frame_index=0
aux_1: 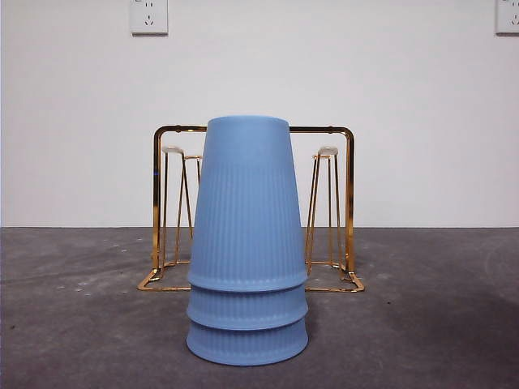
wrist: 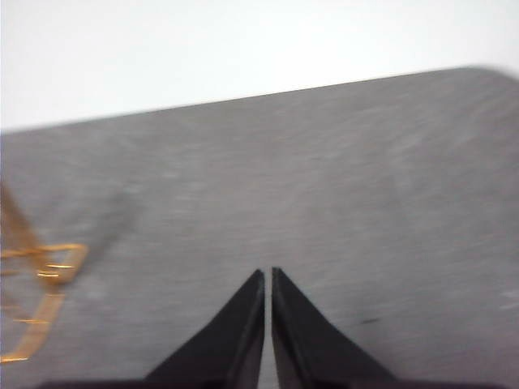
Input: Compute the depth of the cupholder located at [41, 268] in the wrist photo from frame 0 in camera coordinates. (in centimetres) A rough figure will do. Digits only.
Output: 30
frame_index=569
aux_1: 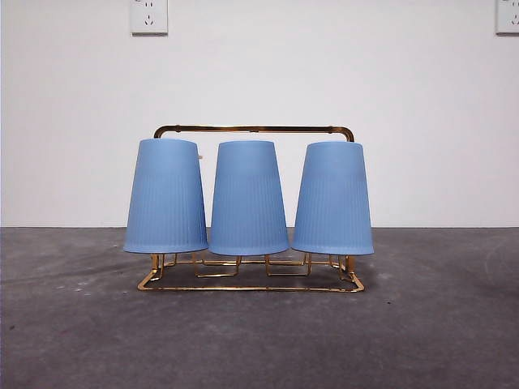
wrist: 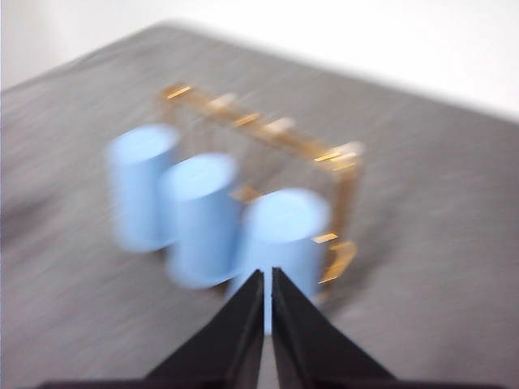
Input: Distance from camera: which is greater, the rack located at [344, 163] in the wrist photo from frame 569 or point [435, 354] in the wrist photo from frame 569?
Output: point [435, 354] in the wrist photo from frame 569
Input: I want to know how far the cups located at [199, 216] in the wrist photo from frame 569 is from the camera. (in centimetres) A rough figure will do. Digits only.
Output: 31
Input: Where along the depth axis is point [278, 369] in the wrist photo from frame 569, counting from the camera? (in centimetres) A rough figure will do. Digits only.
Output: 11
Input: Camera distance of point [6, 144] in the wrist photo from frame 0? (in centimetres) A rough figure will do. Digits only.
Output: 66
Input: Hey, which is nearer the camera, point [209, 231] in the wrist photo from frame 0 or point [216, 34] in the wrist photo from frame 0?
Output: point [209, 231] in the wrist photo from frame 0
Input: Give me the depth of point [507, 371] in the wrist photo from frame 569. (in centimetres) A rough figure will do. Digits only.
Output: 34
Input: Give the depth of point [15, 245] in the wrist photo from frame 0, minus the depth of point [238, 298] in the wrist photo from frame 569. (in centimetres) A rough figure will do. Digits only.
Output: 28
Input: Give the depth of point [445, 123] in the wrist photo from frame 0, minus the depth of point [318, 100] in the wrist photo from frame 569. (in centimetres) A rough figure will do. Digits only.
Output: -20
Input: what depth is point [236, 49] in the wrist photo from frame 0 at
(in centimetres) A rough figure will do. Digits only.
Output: 65
